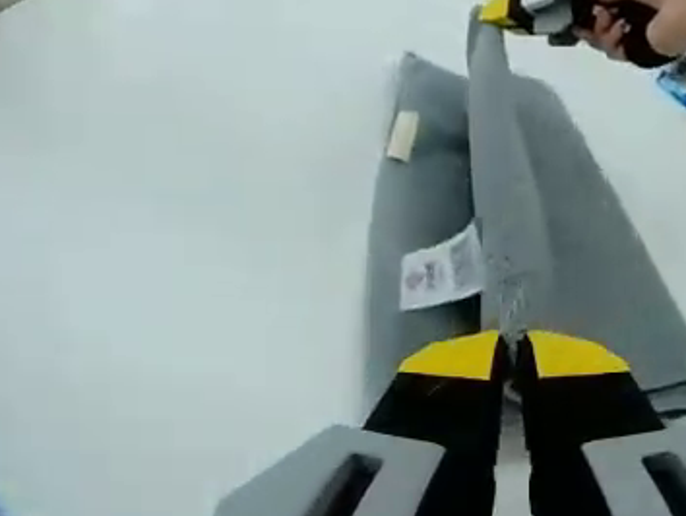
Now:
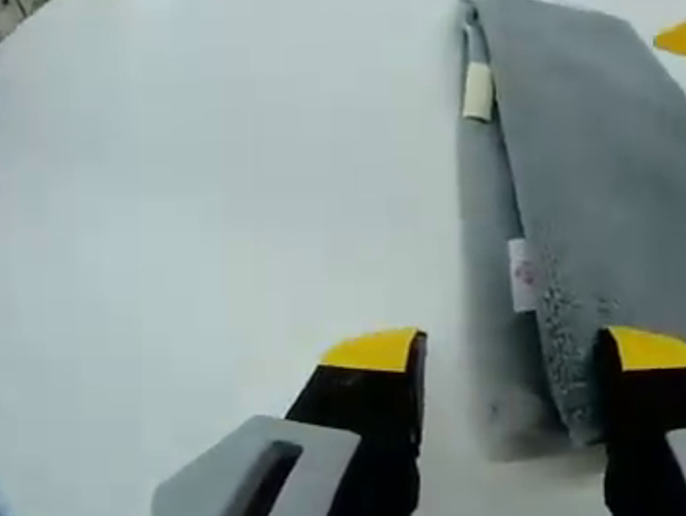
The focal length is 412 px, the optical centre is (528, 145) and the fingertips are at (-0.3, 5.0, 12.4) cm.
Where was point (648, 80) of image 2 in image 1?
[561, 139]
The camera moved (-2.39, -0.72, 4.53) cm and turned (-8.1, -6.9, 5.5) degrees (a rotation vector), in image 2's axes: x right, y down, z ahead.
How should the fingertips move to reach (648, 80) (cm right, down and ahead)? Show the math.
Same point in image 1: (561, 139)
Lens distortion: too large to triangulate
Depth by eye ~ 28.6 cm
Right of the camera ~ 8.6 cm
Down from the camera ~ -4.7 cm
From the fingertips = (right, down, depth) - fingertips = (8.6, -4.7, 28.6) - (-0.3, 5.0, 12.4) = (8.9, -9.7, 16.2) cm
If I closed now, would that point be between the fingertips? no
